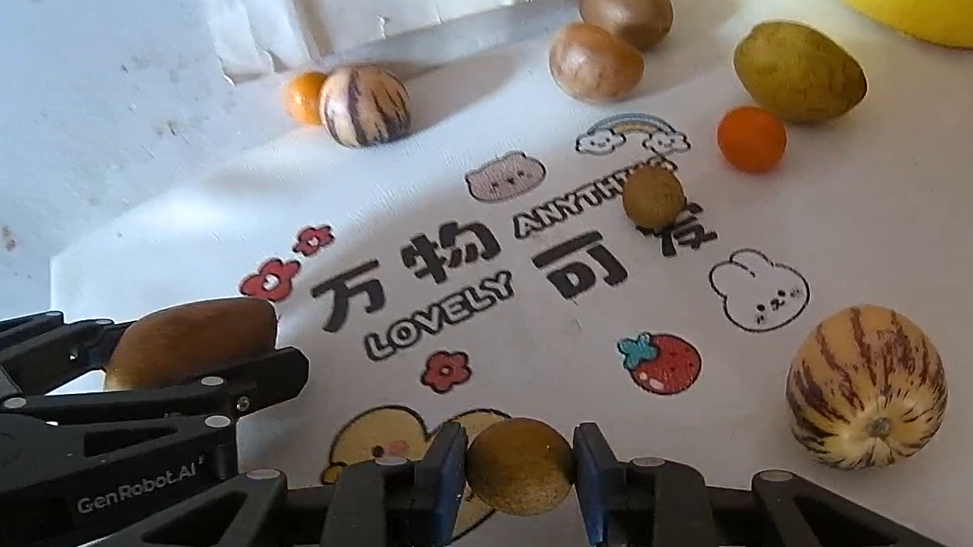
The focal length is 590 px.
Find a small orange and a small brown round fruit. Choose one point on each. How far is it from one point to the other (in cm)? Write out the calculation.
Small orange: pixel (750, 133), depth ≈ 25.5 cm
Small brown round fruit: pixel (519, 467), depth ≈ 13.0 cm
Gap across the image ≈ 15.9 cm
Depth gap = 25.5 - 13.0 = 12.5 cm
Distance = √(gap across the image² + depth gap²) = √(15.9² + 12.5²) = 20.2 cm
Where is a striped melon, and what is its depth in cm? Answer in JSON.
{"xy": [868, 392], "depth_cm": 14.3}
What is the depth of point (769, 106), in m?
0.281
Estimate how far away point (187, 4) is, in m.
0.268
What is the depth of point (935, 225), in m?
0.229
